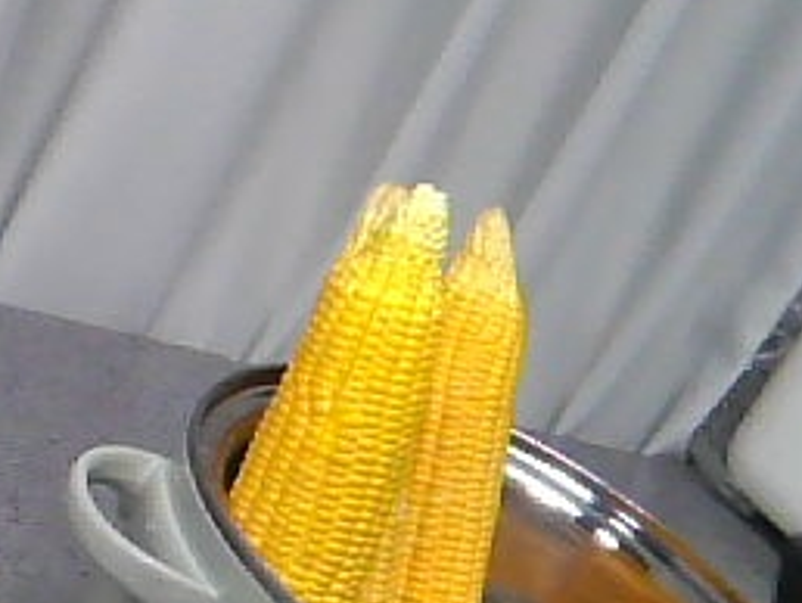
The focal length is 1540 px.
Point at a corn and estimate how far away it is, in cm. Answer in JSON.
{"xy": [324, 480], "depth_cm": 47.1}
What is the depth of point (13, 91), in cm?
80.0
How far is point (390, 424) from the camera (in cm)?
47.3
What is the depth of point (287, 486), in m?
0.473
